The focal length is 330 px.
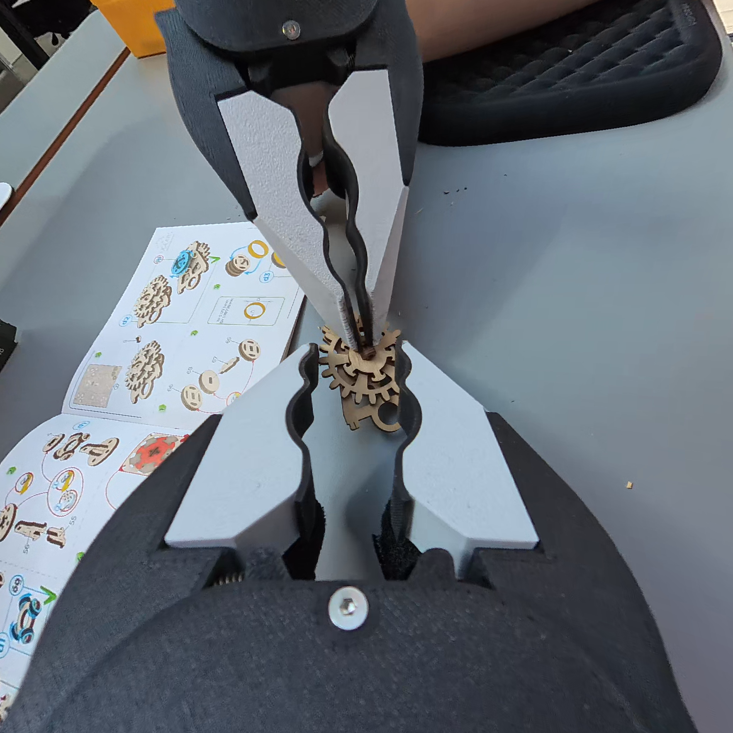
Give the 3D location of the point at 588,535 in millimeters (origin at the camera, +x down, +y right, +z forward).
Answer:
(32, 42, 64)

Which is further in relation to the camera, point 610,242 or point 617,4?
point 617,4

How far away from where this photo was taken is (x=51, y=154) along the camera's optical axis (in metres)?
0.36

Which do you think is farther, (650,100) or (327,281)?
(650,100)

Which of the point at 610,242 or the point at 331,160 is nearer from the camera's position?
the point at 331,160

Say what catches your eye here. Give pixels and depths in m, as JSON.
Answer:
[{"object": "open instruction booklet", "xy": [176, 322], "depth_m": 0.214}, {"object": "small dark wooden pin", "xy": [368, 353], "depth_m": 0.145}, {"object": "grey desk", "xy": [564, 322], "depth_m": 0.165}]

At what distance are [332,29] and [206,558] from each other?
0.17 metres

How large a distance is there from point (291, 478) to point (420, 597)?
0.04m

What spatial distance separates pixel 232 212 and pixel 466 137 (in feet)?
0.57

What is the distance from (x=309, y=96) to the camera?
0.476 feet

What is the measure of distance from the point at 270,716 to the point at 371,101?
6.61 inches

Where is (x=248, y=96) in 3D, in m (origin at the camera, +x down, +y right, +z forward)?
(-0.097, -0.043, 0.122)

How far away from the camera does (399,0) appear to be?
0.13 meters

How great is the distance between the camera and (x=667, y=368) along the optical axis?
14.6 centimetres

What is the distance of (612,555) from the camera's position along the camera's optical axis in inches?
2.39

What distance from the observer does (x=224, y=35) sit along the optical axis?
11.6 cm

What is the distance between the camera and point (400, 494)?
0.07 m

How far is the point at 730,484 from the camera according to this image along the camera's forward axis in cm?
12.5
